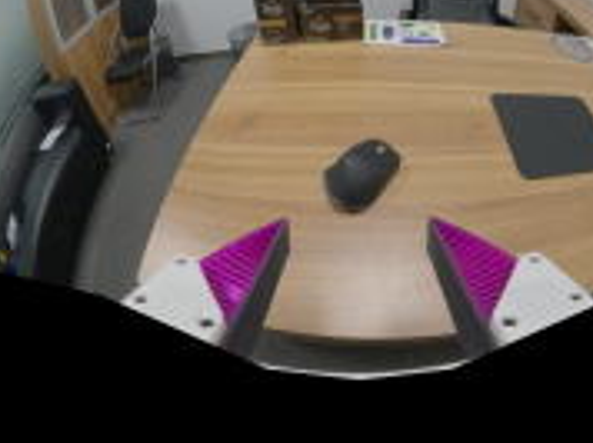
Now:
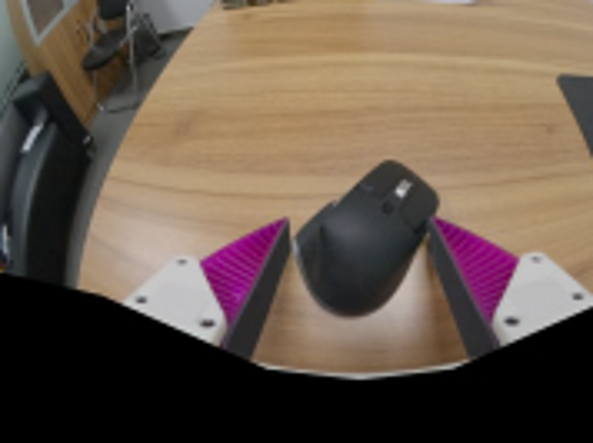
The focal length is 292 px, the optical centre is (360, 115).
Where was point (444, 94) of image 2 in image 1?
[409, 105]
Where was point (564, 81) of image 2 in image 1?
[496, 97]
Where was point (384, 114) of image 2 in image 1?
[373, 116]
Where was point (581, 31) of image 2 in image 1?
[525, 61]
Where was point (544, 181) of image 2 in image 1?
[467, 153]
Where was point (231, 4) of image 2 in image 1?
[269, 42]
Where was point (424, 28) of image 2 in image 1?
[402, 65]
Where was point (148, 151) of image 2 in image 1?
[222, 135]
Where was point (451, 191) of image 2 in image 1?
[407, 154]
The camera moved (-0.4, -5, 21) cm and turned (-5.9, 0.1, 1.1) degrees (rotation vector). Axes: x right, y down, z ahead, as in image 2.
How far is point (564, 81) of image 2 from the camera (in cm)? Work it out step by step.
Same point in image 1: (496, 97)
Lens distortion: too large to triangulate
Depth by eye ≈ 31.0 cm
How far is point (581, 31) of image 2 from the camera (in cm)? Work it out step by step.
Same point in image 1: (525, 61)
Lens distortion: too large to triangulate
Depth by eye ≈ 40.5 cm
